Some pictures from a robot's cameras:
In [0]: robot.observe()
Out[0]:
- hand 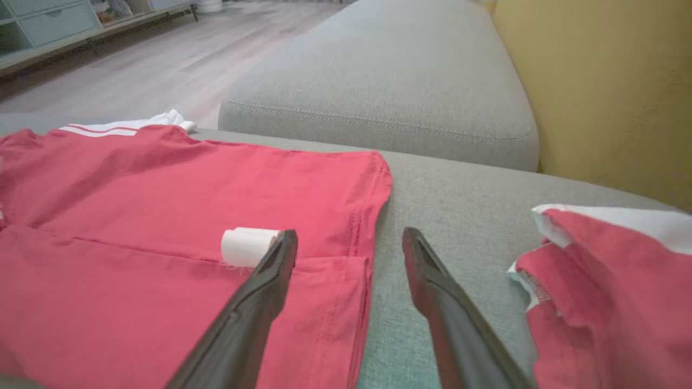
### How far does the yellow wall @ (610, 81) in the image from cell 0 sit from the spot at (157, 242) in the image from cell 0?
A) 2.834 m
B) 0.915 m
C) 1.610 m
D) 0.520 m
D

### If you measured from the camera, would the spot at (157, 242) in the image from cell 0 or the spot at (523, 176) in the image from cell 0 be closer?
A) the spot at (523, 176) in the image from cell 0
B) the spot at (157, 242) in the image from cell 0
B

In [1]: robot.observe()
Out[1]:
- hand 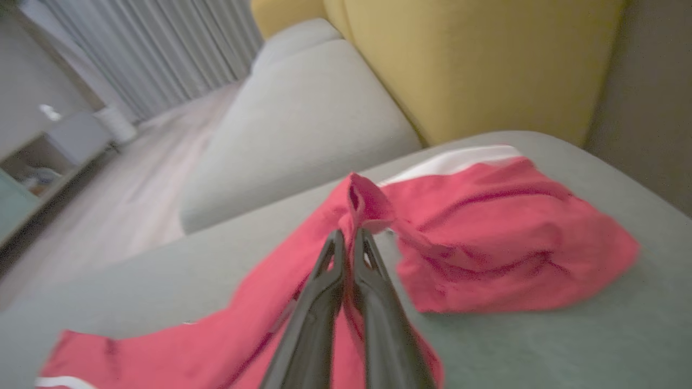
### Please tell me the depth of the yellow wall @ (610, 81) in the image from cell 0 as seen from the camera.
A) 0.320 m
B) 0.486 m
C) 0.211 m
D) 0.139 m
A

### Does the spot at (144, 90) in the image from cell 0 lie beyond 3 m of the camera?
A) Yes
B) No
B

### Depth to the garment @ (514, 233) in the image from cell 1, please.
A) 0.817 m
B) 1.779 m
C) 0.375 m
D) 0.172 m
D

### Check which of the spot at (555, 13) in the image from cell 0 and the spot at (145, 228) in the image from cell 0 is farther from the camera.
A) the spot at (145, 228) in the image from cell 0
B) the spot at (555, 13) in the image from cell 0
B

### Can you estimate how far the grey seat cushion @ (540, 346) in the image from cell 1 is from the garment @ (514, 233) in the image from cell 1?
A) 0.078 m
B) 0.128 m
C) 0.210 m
A

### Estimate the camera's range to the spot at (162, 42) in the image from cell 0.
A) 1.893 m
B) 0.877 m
A

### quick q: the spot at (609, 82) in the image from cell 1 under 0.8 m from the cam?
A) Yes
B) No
A

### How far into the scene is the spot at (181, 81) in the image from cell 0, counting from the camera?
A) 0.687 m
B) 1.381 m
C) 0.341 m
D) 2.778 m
B

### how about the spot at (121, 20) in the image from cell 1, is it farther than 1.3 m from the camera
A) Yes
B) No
A

